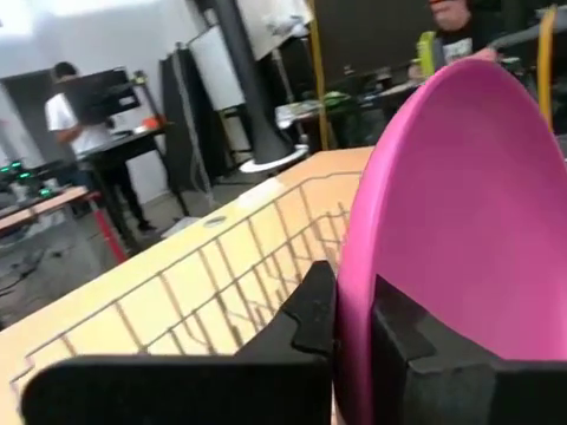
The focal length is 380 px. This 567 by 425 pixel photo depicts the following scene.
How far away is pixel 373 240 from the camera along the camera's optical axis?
0.276 ft

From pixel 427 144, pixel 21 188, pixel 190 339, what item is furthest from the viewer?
pixel 21 188

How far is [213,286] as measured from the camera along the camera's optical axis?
77.3cm

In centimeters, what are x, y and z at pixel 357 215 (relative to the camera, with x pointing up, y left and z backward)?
(-0.1, -1.8, -9.2)

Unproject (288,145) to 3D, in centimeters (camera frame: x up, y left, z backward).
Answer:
(37.0, -3.1, -212.9)

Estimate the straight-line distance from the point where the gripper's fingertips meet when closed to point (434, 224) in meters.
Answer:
0.05

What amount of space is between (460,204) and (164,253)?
39.55 inches

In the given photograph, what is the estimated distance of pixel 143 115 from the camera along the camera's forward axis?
2973mm

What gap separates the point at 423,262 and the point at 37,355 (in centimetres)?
85.0

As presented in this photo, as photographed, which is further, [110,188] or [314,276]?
[110,188]

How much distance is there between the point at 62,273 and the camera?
3.09m

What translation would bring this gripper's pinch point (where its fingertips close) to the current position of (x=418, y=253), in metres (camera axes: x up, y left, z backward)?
(0.006, -0.033, -0.020)

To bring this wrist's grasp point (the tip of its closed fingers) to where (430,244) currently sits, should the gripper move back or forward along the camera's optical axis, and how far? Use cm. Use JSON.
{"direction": "forward", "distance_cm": 2.5}

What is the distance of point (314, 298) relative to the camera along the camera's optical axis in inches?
3.22

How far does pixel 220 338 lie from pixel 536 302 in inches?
20.31

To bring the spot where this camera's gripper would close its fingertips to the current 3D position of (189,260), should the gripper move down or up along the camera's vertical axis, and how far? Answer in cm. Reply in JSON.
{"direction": "down", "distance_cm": 9.8}

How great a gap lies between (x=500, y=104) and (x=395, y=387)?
12.8cm

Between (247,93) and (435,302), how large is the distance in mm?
2019

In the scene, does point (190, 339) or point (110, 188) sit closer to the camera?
point (190, 339)

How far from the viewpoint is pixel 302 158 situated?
211.5 cm

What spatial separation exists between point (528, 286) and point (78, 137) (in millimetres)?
3233

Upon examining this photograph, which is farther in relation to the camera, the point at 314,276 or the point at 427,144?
the point at 427,144

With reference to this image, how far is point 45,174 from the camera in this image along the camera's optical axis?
289.8cm

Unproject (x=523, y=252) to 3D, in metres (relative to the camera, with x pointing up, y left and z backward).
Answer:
(-0.017, -0.104, -0.160)

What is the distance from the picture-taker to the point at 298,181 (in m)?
1.27

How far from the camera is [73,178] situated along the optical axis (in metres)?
2.94

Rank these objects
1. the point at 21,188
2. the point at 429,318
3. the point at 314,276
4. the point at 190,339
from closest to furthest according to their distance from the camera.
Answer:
the point at 429,318, the point at 314,276, the point at 190,339, the point at 21,188
